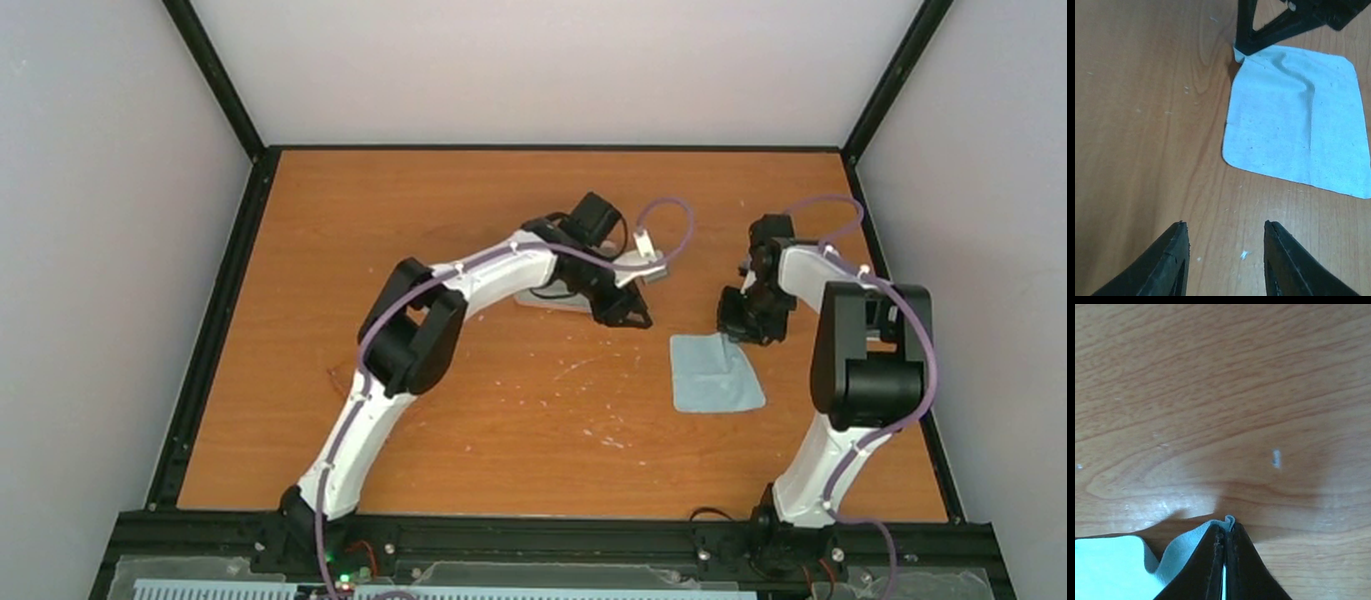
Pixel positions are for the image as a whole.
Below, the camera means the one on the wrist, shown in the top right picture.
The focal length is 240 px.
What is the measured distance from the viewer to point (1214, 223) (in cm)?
15.0

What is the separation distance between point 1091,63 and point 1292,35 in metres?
0.138

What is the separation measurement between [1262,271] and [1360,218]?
94mm

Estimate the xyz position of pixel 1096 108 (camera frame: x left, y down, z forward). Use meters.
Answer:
(0.079, -0.025, 0.150)

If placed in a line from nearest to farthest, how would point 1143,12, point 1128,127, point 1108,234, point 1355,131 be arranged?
point 1108,234, point 1128,127, point 1143,12, point 1355,131

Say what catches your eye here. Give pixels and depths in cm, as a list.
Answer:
- cloth (1299, 118): 20.1 cm

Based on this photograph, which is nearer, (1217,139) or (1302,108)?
(1217,139)

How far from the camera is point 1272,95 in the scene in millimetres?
199

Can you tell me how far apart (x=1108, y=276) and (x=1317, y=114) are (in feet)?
0.627

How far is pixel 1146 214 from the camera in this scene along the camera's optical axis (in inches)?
5.48

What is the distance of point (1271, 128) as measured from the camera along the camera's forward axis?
18.8cm

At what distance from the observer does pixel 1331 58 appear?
24.0 cm

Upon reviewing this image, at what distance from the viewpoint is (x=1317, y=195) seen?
18.1 centimetres

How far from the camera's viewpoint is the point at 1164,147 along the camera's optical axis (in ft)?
0.512

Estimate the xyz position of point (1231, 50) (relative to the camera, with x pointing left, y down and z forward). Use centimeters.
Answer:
(-0.7, -8.1, 20.2)

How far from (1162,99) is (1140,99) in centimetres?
1.5

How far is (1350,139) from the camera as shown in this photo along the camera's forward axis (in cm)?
21.2

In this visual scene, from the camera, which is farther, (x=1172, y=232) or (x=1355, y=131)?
(x=1355, y=131)
